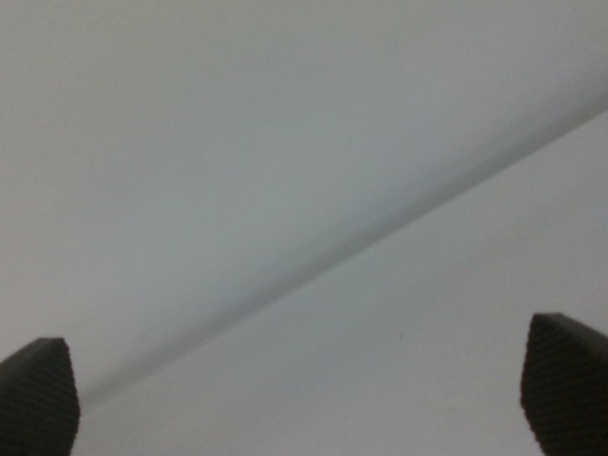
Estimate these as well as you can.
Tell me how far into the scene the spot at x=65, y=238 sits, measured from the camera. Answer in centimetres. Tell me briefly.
I'd estimate 56.9cm.

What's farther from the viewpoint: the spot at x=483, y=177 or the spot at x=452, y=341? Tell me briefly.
I think the spot at x=483, y=177.

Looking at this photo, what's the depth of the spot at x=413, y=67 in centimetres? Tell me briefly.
Roughly 68.4cm from the viewpoint.

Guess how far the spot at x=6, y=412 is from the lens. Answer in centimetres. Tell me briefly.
Around 9.1cm.

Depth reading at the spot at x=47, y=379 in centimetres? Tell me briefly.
The spot at x=47, y=379 sits about 10.4cm away.

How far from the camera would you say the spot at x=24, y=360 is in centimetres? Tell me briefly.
10.1cm.

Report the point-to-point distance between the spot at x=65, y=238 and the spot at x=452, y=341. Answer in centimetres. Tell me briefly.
It's about 40.5cm.

